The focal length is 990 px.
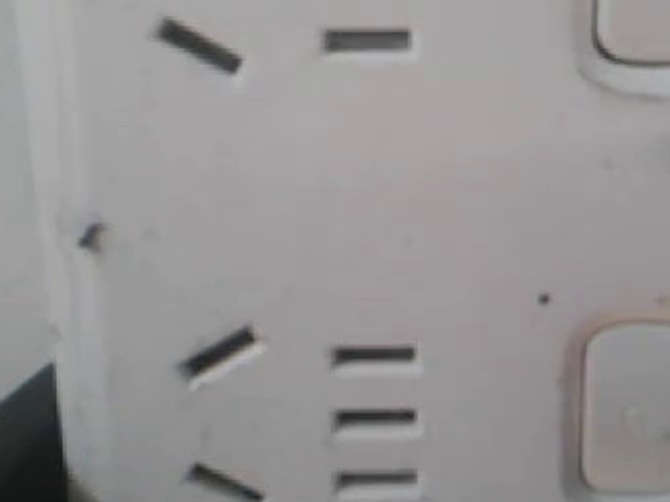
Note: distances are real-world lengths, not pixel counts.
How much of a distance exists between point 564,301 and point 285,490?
0.098ft

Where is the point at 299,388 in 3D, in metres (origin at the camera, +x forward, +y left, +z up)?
(0.089, 0.003, -0.012)

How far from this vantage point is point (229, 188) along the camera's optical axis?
0.274 ft

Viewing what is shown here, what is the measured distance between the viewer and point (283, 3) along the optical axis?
7.8 centimetres

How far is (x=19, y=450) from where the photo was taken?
90 millimetres

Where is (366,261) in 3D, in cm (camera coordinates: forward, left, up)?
(8.5, -0.3, -0.1)

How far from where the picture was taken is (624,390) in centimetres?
8.7

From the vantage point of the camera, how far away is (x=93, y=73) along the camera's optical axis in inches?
3.19

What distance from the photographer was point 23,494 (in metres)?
0.09

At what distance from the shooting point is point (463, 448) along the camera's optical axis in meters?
0.09

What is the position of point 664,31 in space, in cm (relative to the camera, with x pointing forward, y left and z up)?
(7.6, -2.6, 1.7)

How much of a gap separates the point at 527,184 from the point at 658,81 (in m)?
0.01

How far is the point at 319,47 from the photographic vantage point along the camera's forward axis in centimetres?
7.9

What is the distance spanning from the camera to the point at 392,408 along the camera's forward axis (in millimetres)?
89

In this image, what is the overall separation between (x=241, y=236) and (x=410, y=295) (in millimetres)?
15
